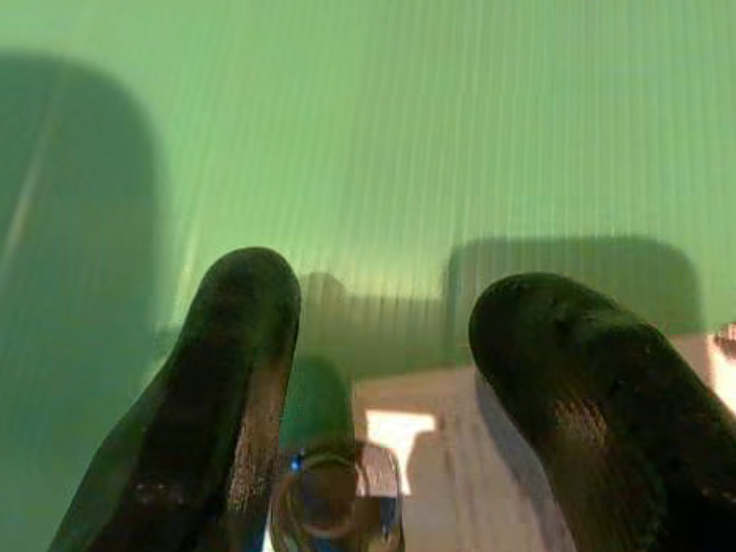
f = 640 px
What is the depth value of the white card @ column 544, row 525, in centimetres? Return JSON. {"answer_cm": 10.1}
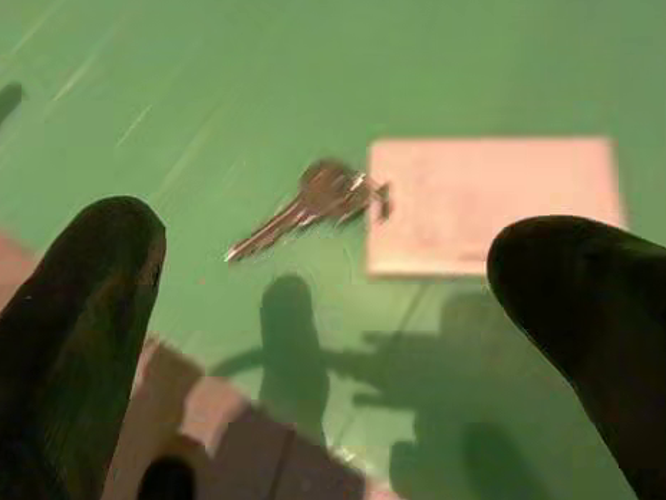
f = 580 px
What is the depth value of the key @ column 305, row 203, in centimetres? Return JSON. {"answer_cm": 18.6}
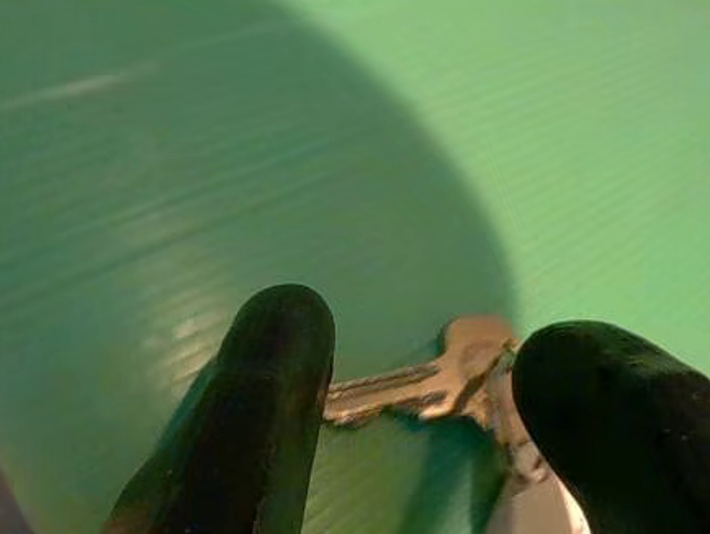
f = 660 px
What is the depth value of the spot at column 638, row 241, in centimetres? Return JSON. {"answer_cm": 16.1}
